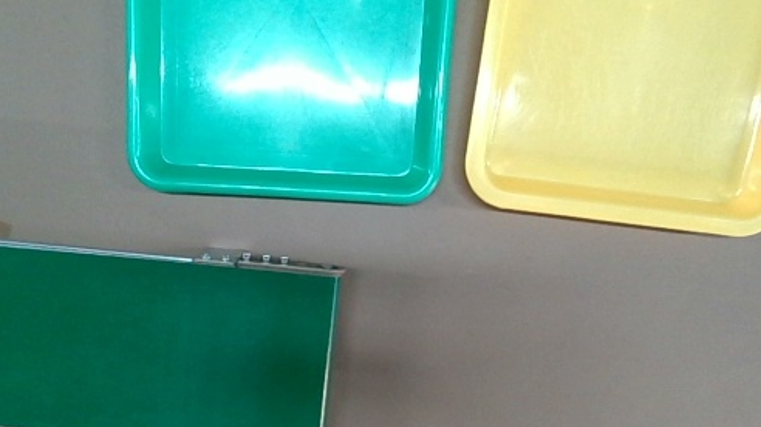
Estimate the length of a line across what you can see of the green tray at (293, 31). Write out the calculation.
Actual size ~ 24.9 cm
Edges: (130, 58), (449, 58)
Size in the image = 449 - 130 = 319 px
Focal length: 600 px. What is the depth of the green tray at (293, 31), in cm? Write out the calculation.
Distance = focal length * actual size / size in the image = 600 * 24.9 / 319 = 46.8 cm
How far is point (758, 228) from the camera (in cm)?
48.5
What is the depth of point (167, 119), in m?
0.497
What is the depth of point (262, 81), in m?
0.490
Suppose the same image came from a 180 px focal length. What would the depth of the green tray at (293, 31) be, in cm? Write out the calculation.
Distance = focal length * actual size / size in the image = 180 * 24.9 / 319 = 14.1 cm
